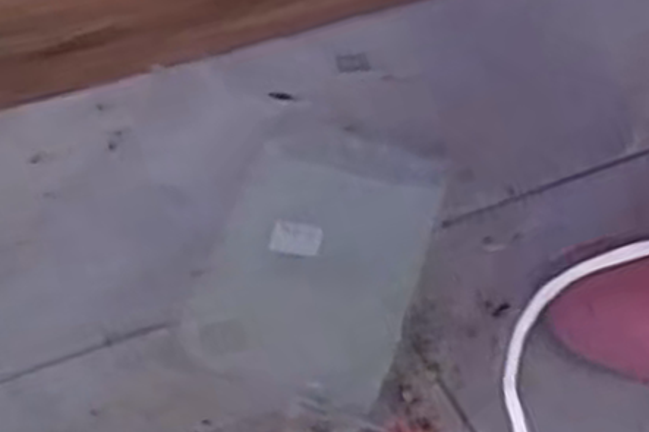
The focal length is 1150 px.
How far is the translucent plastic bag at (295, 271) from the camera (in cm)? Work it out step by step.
Edges: (360, 136), (268, 396)
True size ≈ 18.5 cm
Size in pixels = √((360 − 268)² + (396 − 136)²) = 276 px
Depth = focal length × true size / size in pixels = 1150 × 18.5 / 276 = 77.1 cm
